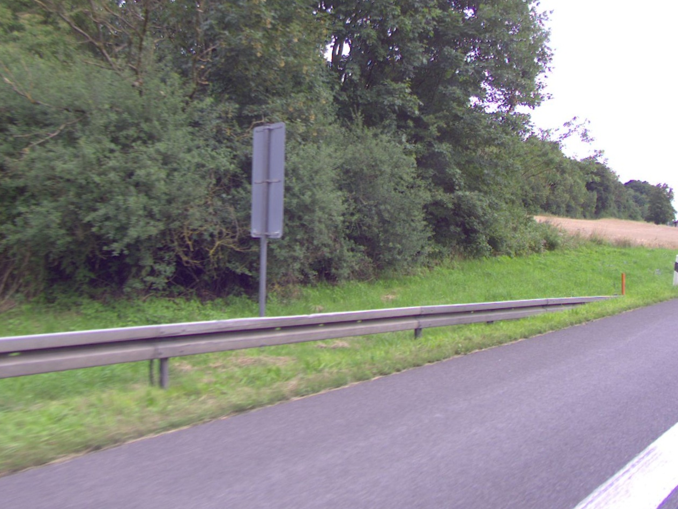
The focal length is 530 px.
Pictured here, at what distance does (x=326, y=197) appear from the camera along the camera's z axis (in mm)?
11444

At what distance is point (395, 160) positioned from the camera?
12741 millimetres

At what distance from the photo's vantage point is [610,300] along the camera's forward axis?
39.9 feet

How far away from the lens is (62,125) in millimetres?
7556

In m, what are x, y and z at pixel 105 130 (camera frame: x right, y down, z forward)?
(-3.83, -1.96, 8.30)

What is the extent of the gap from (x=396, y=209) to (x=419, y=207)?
283 centimetres

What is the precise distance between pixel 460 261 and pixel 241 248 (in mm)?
9183

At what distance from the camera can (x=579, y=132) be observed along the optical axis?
28.2 m

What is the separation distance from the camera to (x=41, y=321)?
733 cm

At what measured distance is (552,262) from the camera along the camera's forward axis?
18808mm

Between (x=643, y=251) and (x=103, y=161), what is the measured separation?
24225mm

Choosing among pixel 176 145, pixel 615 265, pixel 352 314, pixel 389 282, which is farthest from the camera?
pixel 615 265

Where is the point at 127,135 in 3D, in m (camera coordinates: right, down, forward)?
(-3.39, -1.84, 8.16)

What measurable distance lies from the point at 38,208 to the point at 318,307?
5187 mm

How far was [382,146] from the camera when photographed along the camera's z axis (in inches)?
513

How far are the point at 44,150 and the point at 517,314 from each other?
816 centimetres

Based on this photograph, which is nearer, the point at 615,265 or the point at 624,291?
the point at 624,291

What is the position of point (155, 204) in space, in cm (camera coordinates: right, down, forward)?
(-274, -72, 765)

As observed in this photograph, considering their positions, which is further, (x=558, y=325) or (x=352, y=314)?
(x=352, y=314)

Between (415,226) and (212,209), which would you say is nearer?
(212,209)

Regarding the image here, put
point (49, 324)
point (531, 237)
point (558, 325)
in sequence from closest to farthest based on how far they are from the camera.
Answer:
point (49, 324) → point (558, 325) → point (531, 237)

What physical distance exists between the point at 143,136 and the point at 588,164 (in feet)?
77.1

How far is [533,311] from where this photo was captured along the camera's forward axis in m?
9.81
